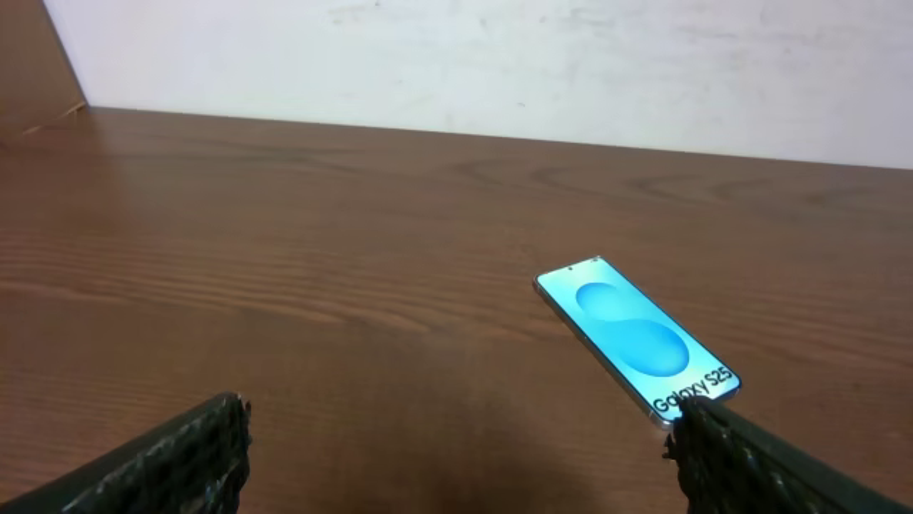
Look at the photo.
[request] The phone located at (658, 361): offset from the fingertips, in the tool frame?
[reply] right 13.0 centimeters, then down 12.3 centimeters, then forward 17.2 centimeters
